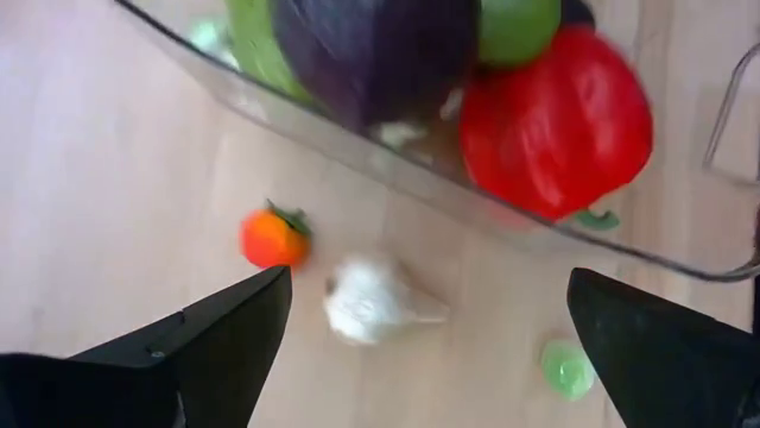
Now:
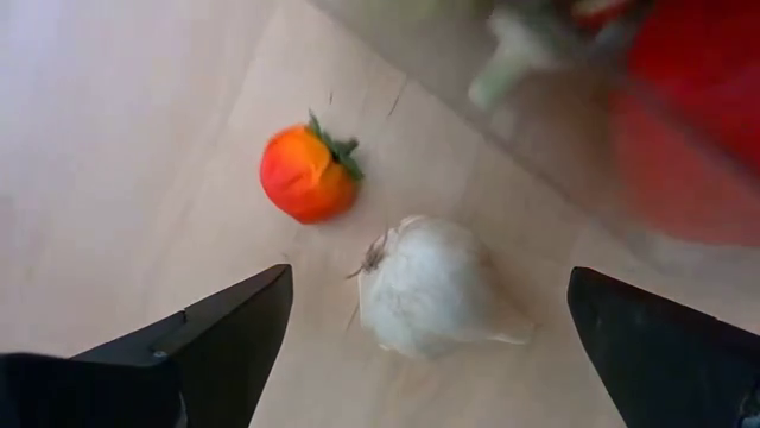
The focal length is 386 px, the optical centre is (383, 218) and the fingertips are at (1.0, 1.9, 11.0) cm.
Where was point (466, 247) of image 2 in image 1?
[390, 265]
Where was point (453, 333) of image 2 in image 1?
[391, 322]
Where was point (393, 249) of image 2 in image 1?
[341, 277]
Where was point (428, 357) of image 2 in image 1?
[378, 340]
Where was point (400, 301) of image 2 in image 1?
[354, 308]
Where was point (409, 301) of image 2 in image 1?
[359, 307]
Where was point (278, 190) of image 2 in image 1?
[256, 254]
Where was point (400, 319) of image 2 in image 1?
[356, 320]
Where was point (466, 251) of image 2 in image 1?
[390, 267]
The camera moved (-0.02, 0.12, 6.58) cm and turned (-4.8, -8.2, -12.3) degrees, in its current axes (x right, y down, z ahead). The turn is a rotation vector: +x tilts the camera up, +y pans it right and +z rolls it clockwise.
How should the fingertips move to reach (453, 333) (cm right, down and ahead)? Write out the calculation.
In image 1: (391, 322)
Lens distortion: small
Corrected for the turn = (391, 322) rotated by (4.8, 8.2, 12.3) degrees = (427, 294)
Shift in y = 294 − 333 = -39 px
Pixels from centre = 294 − 218 = 76 px
Depth = (focal length × move down − pixels from centre × move ahead) / shift = (386 × 0.12 − 76 × 6.58) / (-39) = (46.32 − 500.08) / (-39) = -453.76 / (-39) = 11.6 cm
Right of the camera = (x − centre x) × depth / focal length = (453 − 383) × 11.6 / 386 = 2.1 cm
Down from the camera = (y − centre y) × depth / focal length = (333 − 218) × 11.6 / 386 = 3.5 cm
Offset = (right, down, depth) − fingertips = (2.1, 3.5, 11.6) − (1.0, 1.9, 11.0) = (1.1, 1.6, 0.6) cm
Between the fingers? maybe
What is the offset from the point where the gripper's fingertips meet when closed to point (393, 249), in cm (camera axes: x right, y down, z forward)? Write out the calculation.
In image 1: (341, 277)
Lens distortion: small
Corrected for the turn = (341, 277) rotated by (4.8, 8.2, 12.3) degrees = (388, 240)
Shift in y = 240 − 249 = -9 px, too small to triangulate
Depth ≈ 11.6 cm
Right of the camera = (x − centre x) × depth / focal length = (393 − 383) × 11.6 / 386 = 0.3 cm
Down from the camera = (y − centre y) × depth / focal length = (249 − 218) × 11.6 / 386 = 0.9 cm
Offset = (right, down, depth) − fingertips = (0.3, 0.9, 11.6) − (1.0, 1.9, 11.0) = (-0.7, -1.0, 0.6) cm
Between the fingers? maybe
